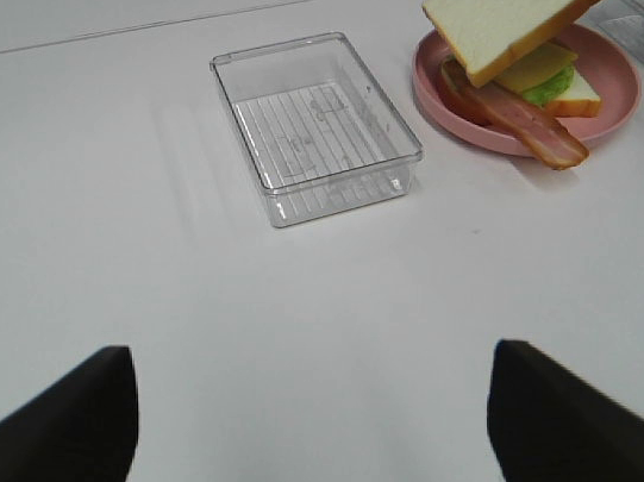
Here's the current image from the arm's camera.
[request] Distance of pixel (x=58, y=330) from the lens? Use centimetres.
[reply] 41.4 cm
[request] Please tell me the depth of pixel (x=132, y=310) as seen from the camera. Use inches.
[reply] 16.7 in
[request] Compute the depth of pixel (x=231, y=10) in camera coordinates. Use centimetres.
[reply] 69.6 cm
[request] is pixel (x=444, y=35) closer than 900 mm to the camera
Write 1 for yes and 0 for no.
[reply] 1
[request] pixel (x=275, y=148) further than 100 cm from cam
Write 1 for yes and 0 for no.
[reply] 0
